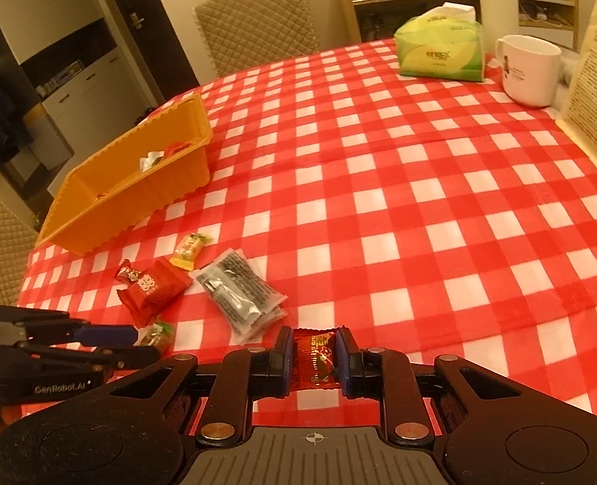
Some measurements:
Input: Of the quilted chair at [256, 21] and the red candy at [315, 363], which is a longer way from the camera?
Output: the quilted chair
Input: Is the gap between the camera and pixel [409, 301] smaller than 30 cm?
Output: yes
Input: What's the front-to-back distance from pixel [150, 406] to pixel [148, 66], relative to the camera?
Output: approx. 271.8 cm
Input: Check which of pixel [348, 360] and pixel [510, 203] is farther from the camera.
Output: pixel [510, 203]
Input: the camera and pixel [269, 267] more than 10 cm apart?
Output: yes
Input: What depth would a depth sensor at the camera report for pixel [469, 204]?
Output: approx. 26.5 cm
